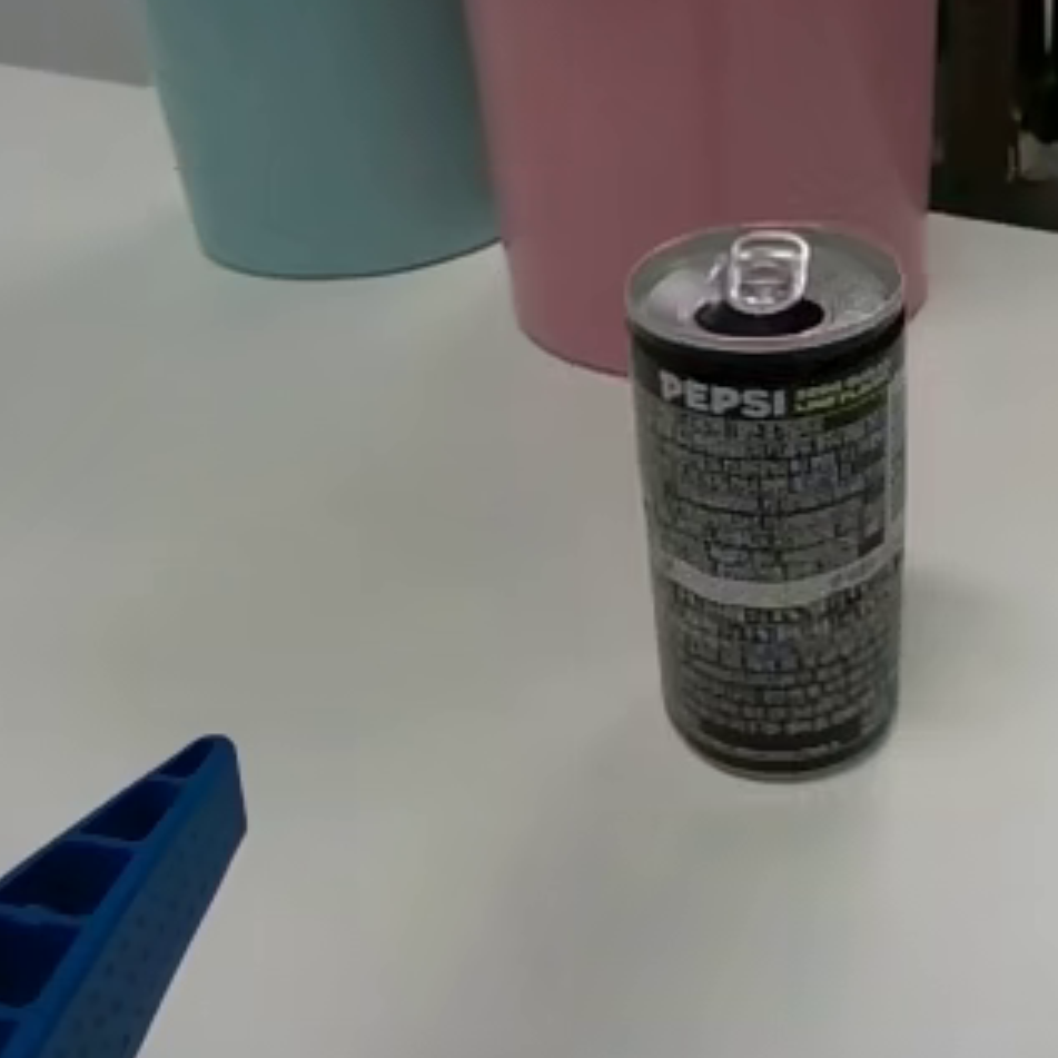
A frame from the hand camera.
The can lies at roughly two hundred thirty-seven millimetres from the camera.
From the image, the width of the can is estimated at fifty-one millimetres.
Taking its longest dimension, the can measures about one hundred thirteen millimetres.
